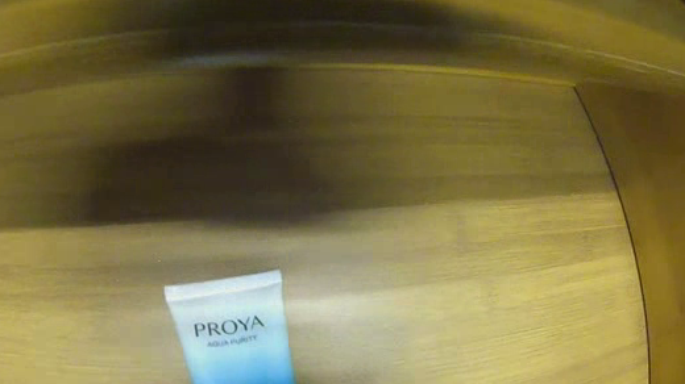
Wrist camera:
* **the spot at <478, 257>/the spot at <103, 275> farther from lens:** spot at <478, 257>
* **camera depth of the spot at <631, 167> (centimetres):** 22.6
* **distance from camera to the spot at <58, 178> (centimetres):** 17.6
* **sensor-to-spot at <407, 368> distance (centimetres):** 17.3
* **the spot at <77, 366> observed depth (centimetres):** 14.2
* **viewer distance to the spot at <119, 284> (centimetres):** 16.3
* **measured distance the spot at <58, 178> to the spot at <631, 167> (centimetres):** 32.2
